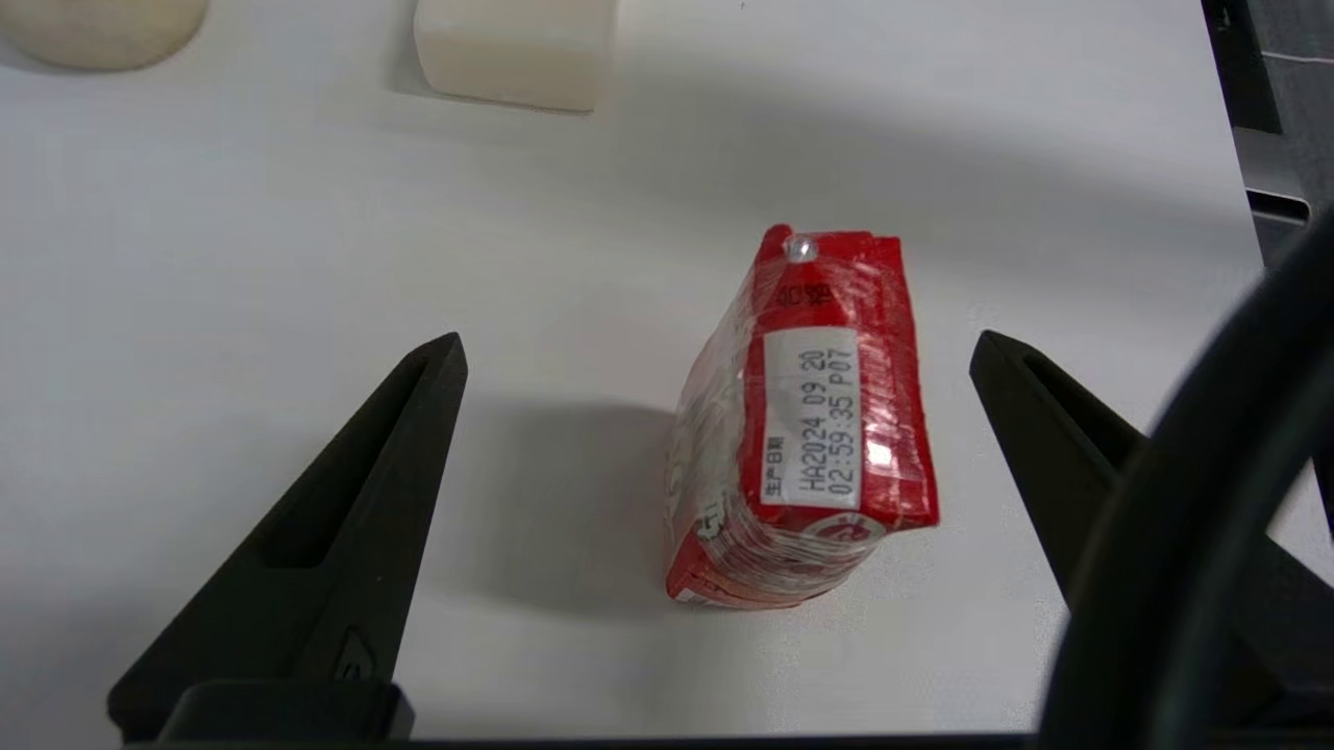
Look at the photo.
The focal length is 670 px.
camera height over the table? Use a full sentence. The camera is 16.8 cm above the table.
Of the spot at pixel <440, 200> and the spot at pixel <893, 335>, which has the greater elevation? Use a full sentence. The one that's higher is the spot at pixel <893, 335>.
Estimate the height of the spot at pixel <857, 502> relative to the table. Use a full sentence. Measured up from the table, the spot at pixel <857, 502> is at 8.1 cm.
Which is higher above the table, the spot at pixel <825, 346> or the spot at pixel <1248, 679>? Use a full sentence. The one that's higher is the spot at pixel <1248, 679>.
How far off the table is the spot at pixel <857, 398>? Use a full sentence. The spot at pixel <857, 398> is 8.2 cm above the table.
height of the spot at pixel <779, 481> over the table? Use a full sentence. Relative to the table, the height of the spot at pixel <779, 481> is 7.9 cm.
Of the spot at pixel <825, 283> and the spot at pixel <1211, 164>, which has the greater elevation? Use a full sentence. The one that's higher is the spot at pixel <825, 283>.
